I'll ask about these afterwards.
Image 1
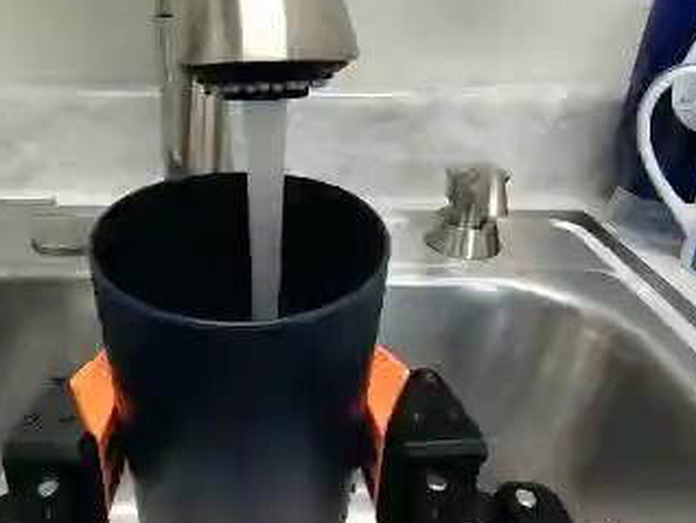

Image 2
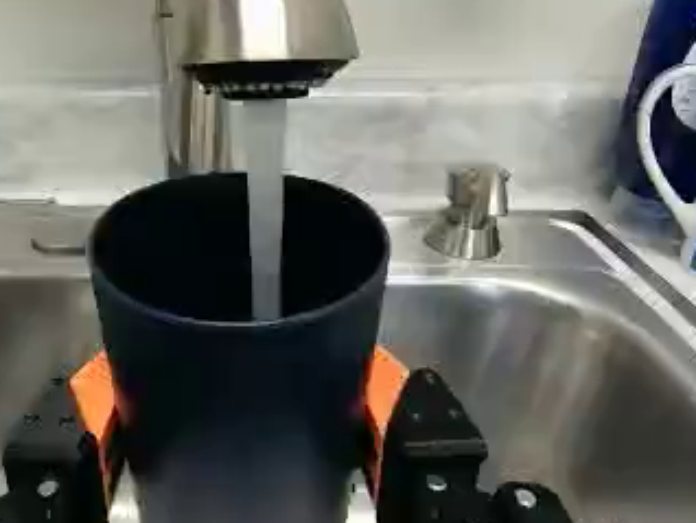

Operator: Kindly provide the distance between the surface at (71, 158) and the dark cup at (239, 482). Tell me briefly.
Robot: Approximately 39.3 cm.
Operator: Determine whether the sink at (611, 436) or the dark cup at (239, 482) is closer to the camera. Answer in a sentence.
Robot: The closer one is the dark cup.
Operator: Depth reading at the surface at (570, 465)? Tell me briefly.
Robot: About 37.8 cm.
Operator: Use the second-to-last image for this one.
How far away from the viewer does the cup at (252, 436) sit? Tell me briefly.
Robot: Around 10.9 cm.
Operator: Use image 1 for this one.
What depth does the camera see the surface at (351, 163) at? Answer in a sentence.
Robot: It's about 45.5 cm away.
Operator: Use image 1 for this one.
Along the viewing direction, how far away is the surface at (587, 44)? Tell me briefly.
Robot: Around 46.3 cm.
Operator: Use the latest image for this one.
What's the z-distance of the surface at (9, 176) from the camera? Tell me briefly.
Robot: About 41.0 cm.
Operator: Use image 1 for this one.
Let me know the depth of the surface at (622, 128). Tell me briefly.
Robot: Close to 45.6 cm.
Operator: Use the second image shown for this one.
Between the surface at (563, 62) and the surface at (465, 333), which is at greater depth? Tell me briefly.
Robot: The surface at (563, 62), I'd say.
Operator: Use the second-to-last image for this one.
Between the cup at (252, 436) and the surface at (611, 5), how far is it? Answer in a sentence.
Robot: That's roughly 46.8 cm.
